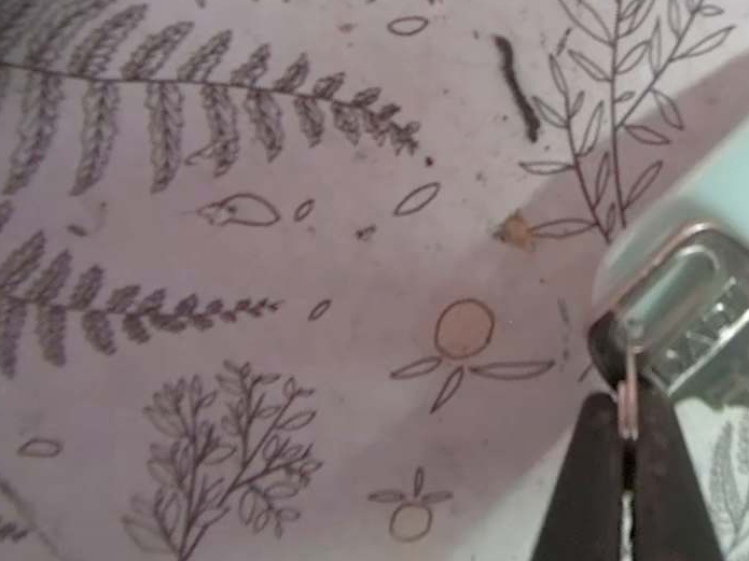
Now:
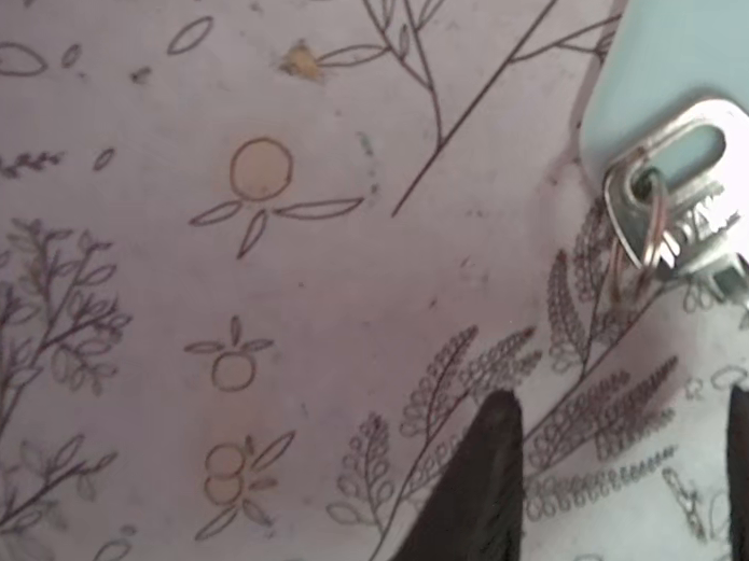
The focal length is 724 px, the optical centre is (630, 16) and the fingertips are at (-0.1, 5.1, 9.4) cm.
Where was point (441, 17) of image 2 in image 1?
[646, 199]
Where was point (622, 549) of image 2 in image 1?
out of view
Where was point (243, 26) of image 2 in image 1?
[466, 193]
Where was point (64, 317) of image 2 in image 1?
[258, 459]
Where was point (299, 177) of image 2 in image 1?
[498, 338]
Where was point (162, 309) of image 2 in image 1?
[352, 457]
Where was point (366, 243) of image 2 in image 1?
[551, 405]
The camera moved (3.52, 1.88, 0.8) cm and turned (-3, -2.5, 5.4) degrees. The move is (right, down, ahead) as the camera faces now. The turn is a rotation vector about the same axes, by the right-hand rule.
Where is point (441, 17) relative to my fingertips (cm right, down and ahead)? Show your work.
Match in image 1: (646, 199)
Lens distortion: small
Corrected for the turn = (646, 199) rotated by (3, 2.5, -5.4) degrees = (692, 156)
Shift in x = 692 − 441 = 251 px
Pixels from centre = 692 − 630 = 62 px
Depth = (focal length × move right − pixels from centre × move ahead) ÷ shift = (724 × 3.52 − 62 × 0.8) ÷ 251 = (2548.48 − 49.6) ÷ 251 = 2498.88 ÷ 251 = 10.0 cm
Right of the camera = (x − centre x) × depth ÷ focal length = (441 − 630) × 10.0 ÷ 724 = -2.6 cm
Down from the camera = (y − centre y) × depth ÷ focal length = (17 − 16) × 10.0 ÷ 724 = 0.0 cm
Offset = (right, down, depth) − fingertips = (-2.6, 0.0, 10.0) − (-0.1, 5.1, 9.4) = (-2.5, -5.1, 0.6) cm
Is that point where the fingertips would close? no
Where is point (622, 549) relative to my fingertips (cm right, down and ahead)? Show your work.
Match in image 1: out of view, so can't triangulate
Depth by eye ≈ 11.2 cm
Right of the camera ≈ -0.1 cm
Down from the camera ≈ 7.7 cm
Offset = (right, down, depth) − fingertips = (-0.1, 7.7, 11.2) − (-0.1, 5.1, 9.4) = (0.0, 2.6, 1.8) cm
Is that point where the fingertips would close? no
